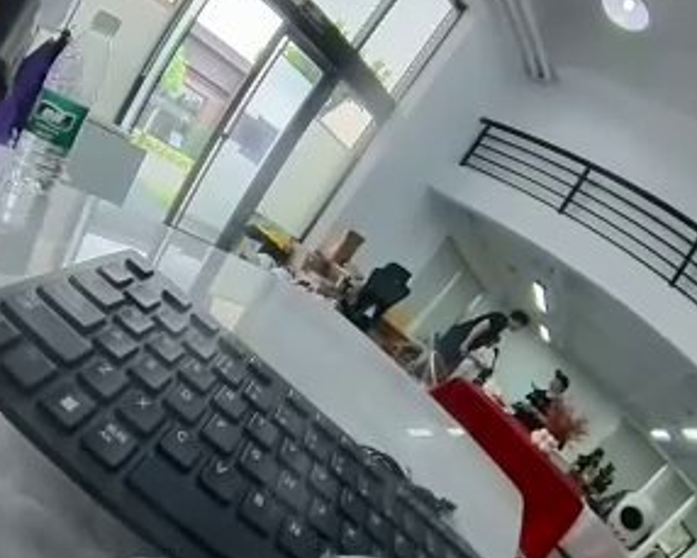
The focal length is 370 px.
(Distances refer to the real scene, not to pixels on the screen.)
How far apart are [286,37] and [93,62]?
3674mm

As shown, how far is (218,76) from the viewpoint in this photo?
314.1 centimetres

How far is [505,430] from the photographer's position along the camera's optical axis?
1352 mm

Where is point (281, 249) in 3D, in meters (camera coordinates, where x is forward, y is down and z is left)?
(4.129, -0.338, 0.727)

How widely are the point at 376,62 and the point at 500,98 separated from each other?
6.715 ft

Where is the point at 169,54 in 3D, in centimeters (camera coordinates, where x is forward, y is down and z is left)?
(272.8, -194.3, 133.0)

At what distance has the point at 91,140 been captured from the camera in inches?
85.71

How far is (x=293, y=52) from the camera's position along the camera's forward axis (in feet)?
11.54

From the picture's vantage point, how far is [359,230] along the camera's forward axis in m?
4.73

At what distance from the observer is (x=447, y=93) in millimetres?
4616

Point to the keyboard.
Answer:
(193, 430)

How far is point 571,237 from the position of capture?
164.61 inches

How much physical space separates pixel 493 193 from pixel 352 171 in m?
1.77

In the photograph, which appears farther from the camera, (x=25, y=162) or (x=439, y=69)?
(x=439, y=69)

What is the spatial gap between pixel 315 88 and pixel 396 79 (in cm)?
116.0

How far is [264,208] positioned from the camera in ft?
13.23

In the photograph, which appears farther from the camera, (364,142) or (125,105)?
(364,142)

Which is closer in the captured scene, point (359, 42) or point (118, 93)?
point (118, 93)
